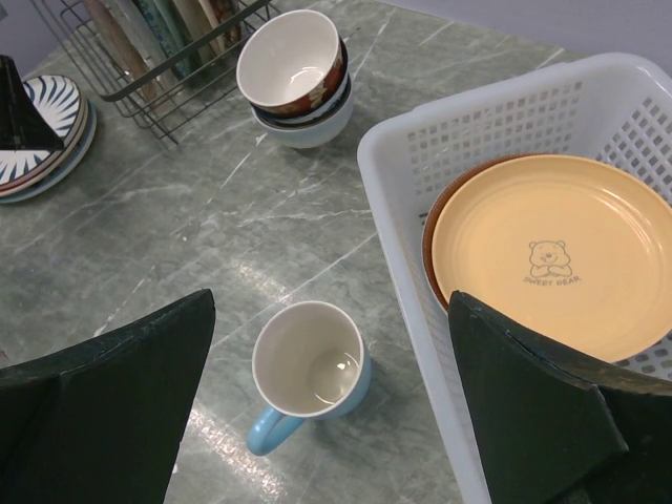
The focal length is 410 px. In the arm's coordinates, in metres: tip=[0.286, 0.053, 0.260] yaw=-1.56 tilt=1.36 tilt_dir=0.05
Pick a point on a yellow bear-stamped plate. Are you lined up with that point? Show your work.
Yellow bear-stamped plate: at (559, 240)
Where the gripper would land if it went straight down: (393, 398)
Error right in the image ≈ 0.157 m
Error up in the image ≈ 0.126 m
Image right, in the arm's axes = (cos(yaw), sin(yaw)) = (cos(-1.56), sin(-1.56)) = (0.011, -1.000)
Image up, in the arm's axes = (-sin(yaw), cos(yaw)) = (1.000, 0.011)
Move = error right × image right + error up × image up = 0.157 × (0.011, -1.000) + 0.126 × (1.000, 0.011) = (0.128, -0.156) m
New position = tip + move = (0.286, 0.053) + (0.128, -0.156) = (0.414, -0.103) m
Distance to move = √(0.128² + (-0.156)²) = 0.202 m
Lined up (within 0.02 m)? 0.202 ≥ 0.02, so no
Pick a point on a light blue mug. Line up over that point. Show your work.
Light blue mug: at (311, 361)
Where the gripper would land if it went straight down: (393, 398)
Error right in the image ≈ -0.071 m
Error up in the image ≈ 0.030 m
Image right, in the arm's axes = (cos(yaw), sin(yaw)) = (cos(-1.56), sin(-1.56)) = (0.011, -1.000)
Image up, in the arm's axes = (-sin(yaw), cos(yaw)) = (1.000, 0.011)
Move = error right × image right + error up × image up = -0.071 × (0.011, -1.000) + 0.030 × (1.000, 0.011) = (0.029, 0.071) m
New position = tip + move = (0.286, 0.053) + (0.029, 0.071) = (0.315, 0.124) m
Distance to move = √(0.029² + 0.071²) = 0.077 m
Lined up already (within 0.02 m)? 0.077 ≥ 0.02, so no
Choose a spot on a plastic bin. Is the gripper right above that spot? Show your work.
Plastic bin: at (601, 107)
Where the gripper would land if it went straight down: (393, 398)
Error right in the image ≈ 0.210 m
Error up in the image ≈ 0.240 m
Image right, in the arm's axes = (cos(yaw), sin(yaw)) = (cos(-1.56), sin(-1.56)) = (0.011, -1.000)
Image up, in the arm's axes = (-sin(yaw), cos(yaw)) = (1.000, 0.011)
Move = error right × image right + error up × image up = 0.210 × (0.011, -1.000) + 0.240 × (1.000, 0.011) = (0.242, -0.207) m
New position = tip + move = (0.286, 0.053) + (0.242, -0.207) = (0.528, -0.154) m
Distance to move = √(0.242² + (-0.207)²) = 0.318 m
Lined up (within 0.02 m)? 0.318 ≥ 0.02, so no
